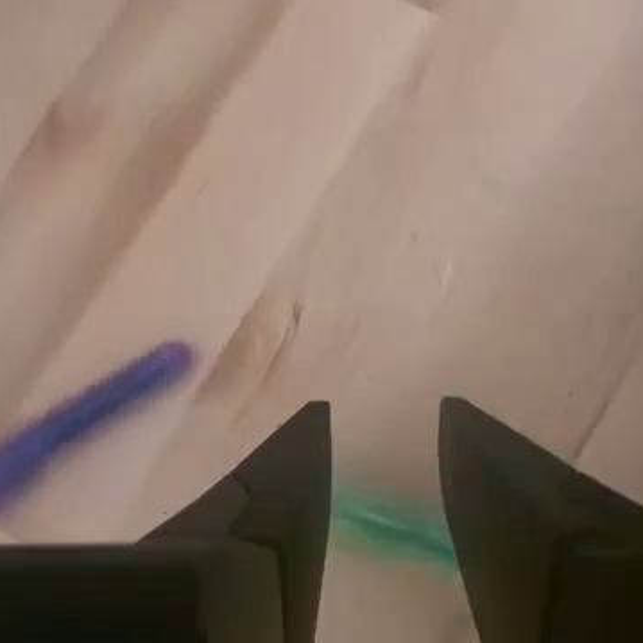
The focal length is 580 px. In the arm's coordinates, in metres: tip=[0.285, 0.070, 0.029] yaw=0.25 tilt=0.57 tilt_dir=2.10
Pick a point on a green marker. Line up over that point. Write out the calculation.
Green marker: at (393, 527)
Spot straight below the gripper: (403, 426)
Error right in the image ≈ -0.003 m
Error up in the image ≈ -0.026 m
Image right, in the arm's axes = (cos(yaw), sin(yaw)) = (cos(0.25), sin(0.25)) = (0.969, 0.247)
Image up, in the arm's axes = (-sin(yaw), cos(yaw)) = (-0.247, 0.969)
Move = error right × image right + error up × image up = -0.003 × (0.969, 0.247) + (-0.026) × (-0.247, 0.969) = (0.004, -0.026) m
New position = tip + move = (0.285, 0.070) + (0.004, -0.026) = (0.289, 0.044) m
Distance to move = √(0.004² + (-0.026)²) = 0.026 m
Lined up before the move (within 0.02 m)? 0.026 ≥ 0.02, so no
